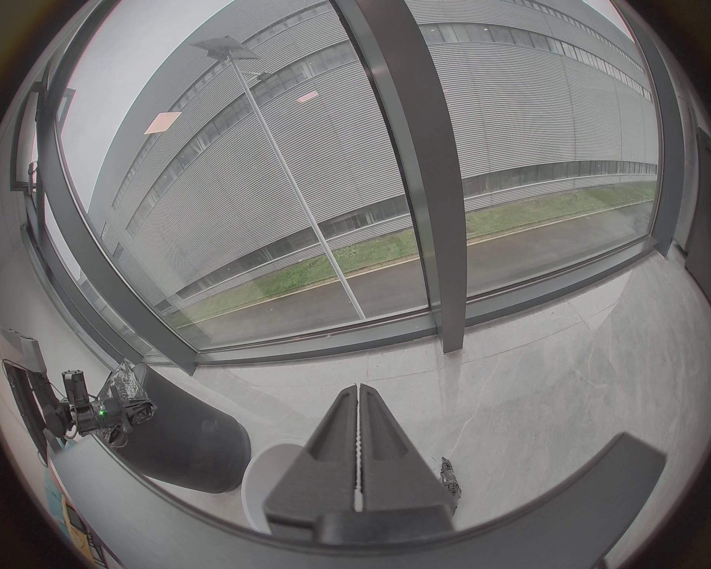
Determine whether pixel column 275, row 345 is positioned farther from the camera than pixel column 248, row 293. Answer: yes
which one closer to camera, pixel column 282, row 376 or pixel column 196, row 176? Answer: That's pixel column 196, row 176.
Pixel column 321, row 209 closer than 10 inches to the lens? Answer: no
From where this photo was taken, how far away is pixel column 467, row 143? Answer: Pixel column 467, row 143 sits about 13.5 inches away.
From this vantage point, how far off is pixel column 240, row 379? Answer: Around 30.2 inches.
What distance is there between pixel column 240, row 379 and pixel column 248, row 293? Answer: That's roughly 18.0 inches.
Estimate the distance that separates pixel column 196, row 176 and pixel column 282, row 376. Answer: I get 30.0 inches.
I'm wondering how far pixel column 467, row 143 is from pixel column 275, row 345. Answer: Approximately 38.3 inches.
